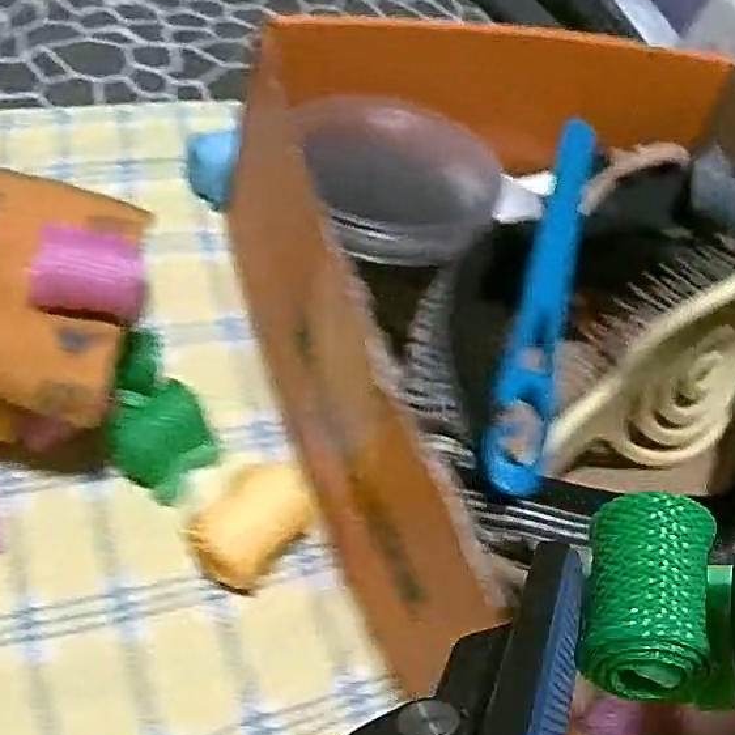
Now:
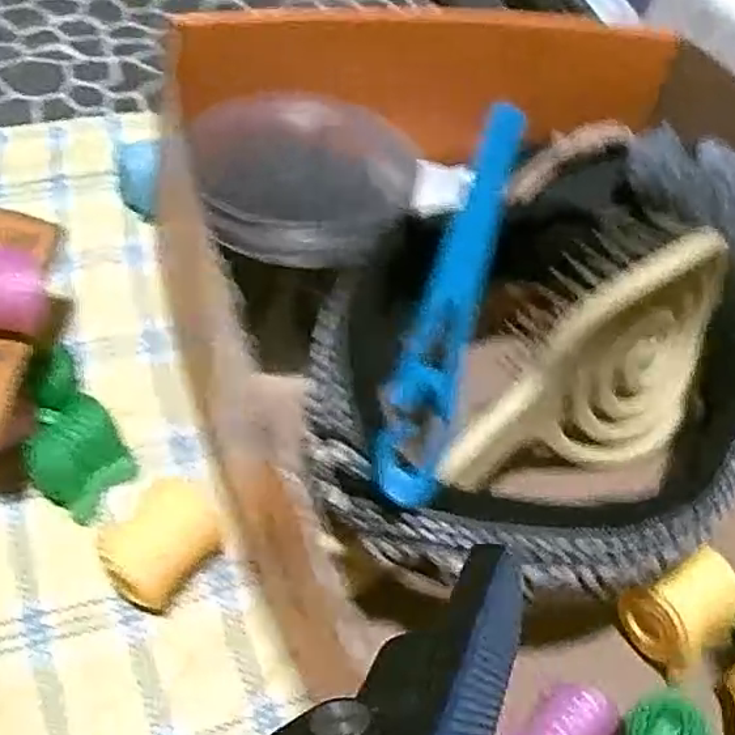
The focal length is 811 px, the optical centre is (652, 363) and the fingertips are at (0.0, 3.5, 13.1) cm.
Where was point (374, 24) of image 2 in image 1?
[457, 35]
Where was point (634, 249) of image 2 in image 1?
[707, 269]
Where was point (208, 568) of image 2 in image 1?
[294, 550]
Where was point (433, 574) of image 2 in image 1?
[527, 561]
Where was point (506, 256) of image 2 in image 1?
[583, 268]
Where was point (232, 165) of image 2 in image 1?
[325, 164]
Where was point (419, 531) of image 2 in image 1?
[520, 520]
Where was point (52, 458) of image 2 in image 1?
[139, 439]
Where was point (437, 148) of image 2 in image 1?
[514, 159]
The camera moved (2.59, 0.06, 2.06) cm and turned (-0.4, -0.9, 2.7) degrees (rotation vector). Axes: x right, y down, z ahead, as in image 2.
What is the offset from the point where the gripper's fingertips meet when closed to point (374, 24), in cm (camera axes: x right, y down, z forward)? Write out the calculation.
In image 1: (457, 35)
Lens distortion: too large to triangulate
Depth by eye ≈ 26.8 cm
Right of the camera ≈ -10.2 cm
Down from the camera ≈ -12.5 cm
From the fingertips = (right, down, depth) - fingertips = (-10.2, -12.5, 26.8) - (0.0, 3.5, 13.1) = (-10.2, -16.0, 13.7) cm
Would closing now pinch that exact spot? no
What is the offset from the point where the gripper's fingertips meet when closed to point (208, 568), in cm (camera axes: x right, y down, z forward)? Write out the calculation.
In image 1: (294, 550)
Lens distortion: too large to triangulate
Depth by eye ≈ 20.0 cm
Right of the camera ≈ -12.6 cm
Down from the camera ≈ 5.8 cm
From the fingertips = (right, down, depth) - fingertips = (-12.6, 5.8, 20.0) - (0.0, 3.5, 13.1) = (-12.6, 2.3, 6.9) cm
Would closing now pinch that exact spot? no
